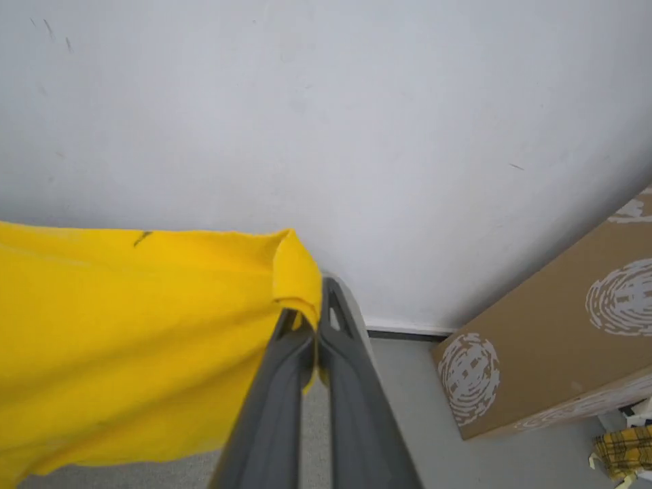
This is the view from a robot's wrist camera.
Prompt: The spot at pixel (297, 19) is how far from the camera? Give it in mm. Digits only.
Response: 374

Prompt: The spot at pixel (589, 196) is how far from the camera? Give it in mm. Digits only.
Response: 645

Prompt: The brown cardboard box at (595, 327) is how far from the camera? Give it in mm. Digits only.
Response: 602

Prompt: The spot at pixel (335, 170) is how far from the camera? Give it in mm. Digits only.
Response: 519

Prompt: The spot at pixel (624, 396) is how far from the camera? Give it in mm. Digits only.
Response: 730

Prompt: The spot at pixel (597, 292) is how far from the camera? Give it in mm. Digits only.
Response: 609

